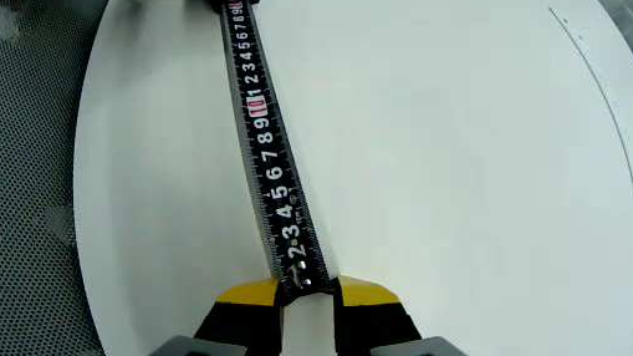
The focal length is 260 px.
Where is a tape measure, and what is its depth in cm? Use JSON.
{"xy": [279, 196], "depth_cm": 12.8}
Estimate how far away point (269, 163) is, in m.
0.133
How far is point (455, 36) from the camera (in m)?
0.177
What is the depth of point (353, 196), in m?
0.140
